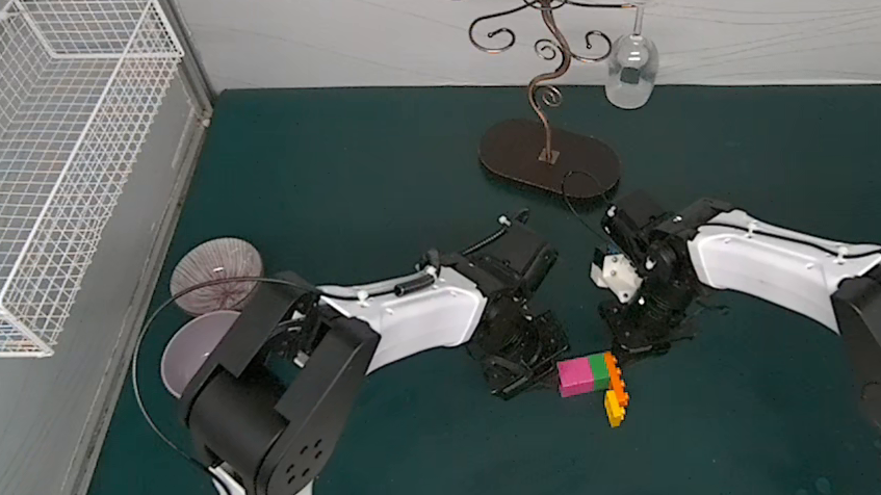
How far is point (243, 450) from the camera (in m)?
0.487
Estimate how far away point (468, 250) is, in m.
0.787
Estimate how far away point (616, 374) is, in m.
0.909
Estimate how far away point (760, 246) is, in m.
0.655
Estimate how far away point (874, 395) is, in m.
0.546
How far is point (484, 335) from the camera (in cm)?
70.7
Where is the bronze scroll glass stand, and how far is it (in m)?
(532, 154), 1.129 m
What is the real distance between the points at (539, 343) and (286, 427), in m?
0.384
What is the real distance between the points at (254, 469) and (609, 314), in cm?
45.0
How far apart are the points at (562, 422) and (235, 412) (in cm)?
48.8
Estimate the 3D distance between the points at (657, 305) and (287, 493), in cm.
43.7
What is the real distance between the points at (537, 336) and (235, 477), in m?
0.373
